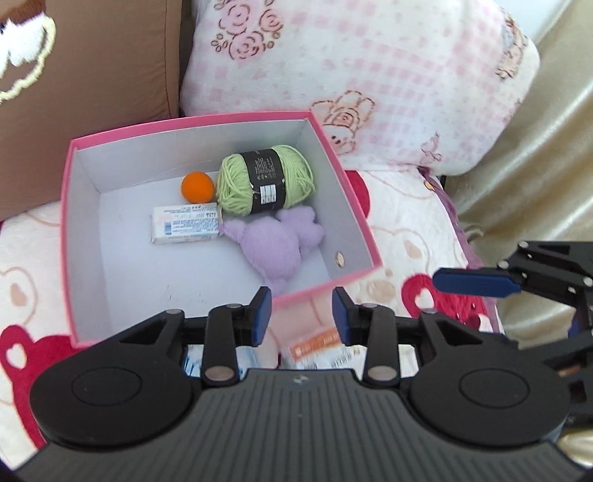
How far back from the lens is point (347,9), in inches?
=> 9.0in
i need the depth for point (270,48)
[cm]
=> 25.1cm
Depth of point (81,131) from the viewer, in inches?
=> 8.9in
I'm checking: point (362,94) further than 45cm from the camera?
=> No
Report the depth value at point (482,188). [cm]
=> 69.5cm
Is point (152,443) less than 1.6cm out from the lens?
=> No
